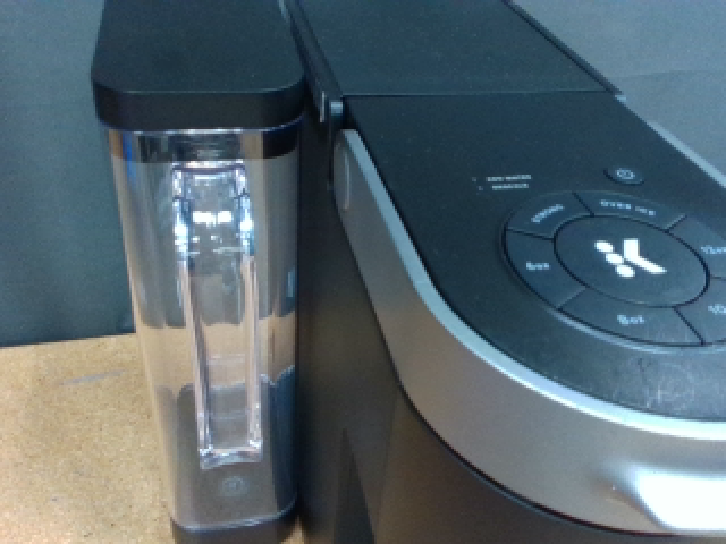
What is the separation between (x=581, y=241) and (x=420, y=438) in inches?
2.67

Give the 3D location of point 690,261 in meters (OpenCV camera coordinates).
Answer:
(0.083, -0.003, 0.184)

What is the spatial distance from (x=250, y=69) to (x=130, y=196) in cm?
6.7

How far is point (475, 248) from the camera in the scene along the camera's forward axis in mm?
182

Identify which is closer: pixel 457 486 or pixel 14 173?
pixel 457 486

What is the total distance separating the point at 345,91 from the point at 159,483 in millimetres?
324

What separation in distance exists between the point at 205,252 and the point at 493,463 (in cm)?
13.2

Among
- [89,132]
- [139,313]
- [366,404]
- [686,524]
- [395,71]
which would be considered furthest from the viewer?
[89,132]

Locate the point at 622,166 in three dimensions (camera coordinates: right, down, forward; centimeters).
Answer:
(8.0, -3.4, 22.6)

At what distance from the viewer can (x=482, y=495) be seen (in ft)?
0.549

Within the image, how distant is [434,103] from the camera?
0.254 metres

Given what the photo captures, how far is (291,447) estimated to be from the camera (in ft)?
1.301

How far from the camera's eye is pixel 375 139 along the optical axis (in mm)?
228

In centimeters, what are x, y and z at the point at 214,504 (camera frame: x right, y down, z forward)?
(-9.2, 13.4, 40.3)

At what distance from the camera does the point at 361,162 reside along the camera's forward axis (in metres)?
0.216

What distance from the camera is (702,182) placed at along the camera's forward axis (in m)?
0.222

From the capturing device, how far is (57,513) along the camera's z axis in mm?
443

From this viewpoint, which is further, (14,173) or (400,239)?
(14,173)

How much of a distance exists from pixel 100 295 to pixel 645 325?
48.6 centimetres

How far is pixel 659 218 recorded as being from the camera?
0.656 ft

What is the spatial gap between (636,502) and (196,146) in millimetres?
189

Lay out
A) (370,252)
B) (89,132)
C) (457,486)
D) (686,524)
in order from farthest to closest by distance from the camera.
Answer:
(89,132), (370,252), (457,486), (686,524)

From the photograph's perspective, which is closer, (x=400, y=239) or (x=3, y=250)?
(x=400, y=239)
